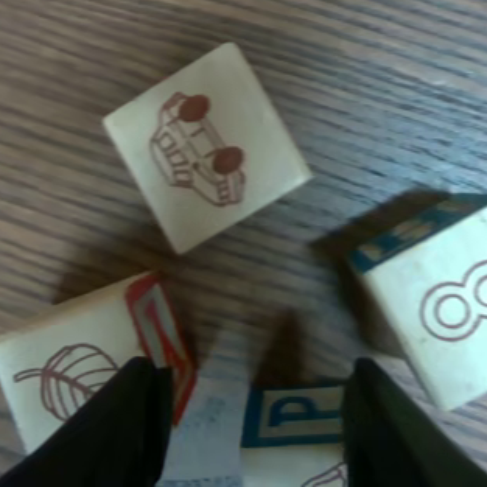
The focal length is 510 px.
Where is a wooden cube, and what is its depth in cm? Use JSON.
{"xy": [198, 134], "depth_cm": 9.6}
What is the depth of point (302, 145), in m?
0.125
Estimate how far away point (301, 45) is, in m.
0.124
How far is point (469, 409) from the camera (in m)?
0.124
